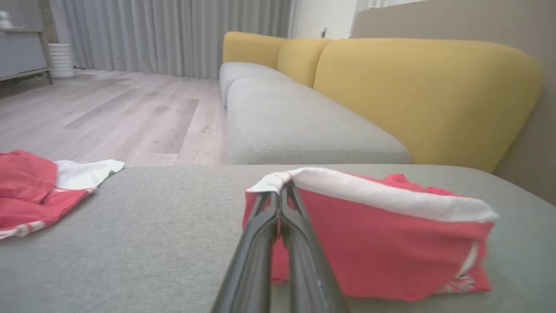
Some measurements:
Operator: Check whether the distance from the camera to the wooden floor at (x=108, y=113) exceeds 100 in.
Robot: no
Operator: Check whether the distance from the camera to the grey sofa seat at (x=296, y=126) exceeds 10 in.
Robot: yes
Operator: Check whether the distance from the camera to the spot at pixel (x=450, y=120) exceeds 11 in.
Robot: yes
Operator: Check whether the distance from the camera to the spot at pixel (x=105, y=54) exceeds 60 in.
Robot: yes
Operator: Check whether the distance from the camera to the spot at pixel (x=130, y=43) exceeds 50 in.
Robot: yes
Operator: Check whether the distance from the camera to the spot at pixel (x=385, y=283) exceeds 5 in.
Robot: yes
